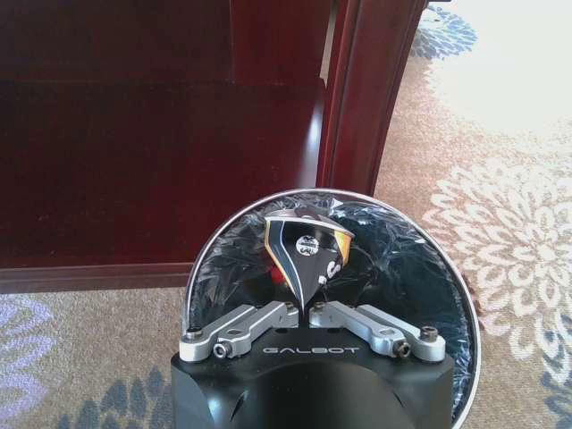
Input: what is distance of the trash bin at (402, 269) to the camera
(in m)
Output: Along the camera's viewing axis, the trash bin at (402, 269) is 0.332m out.
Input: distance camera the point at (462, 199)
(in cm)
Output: Relative to the camera, the point at (462, 199) sits at a depth of 70.1cm.
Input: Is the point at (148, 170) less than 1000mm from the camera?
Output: Yes
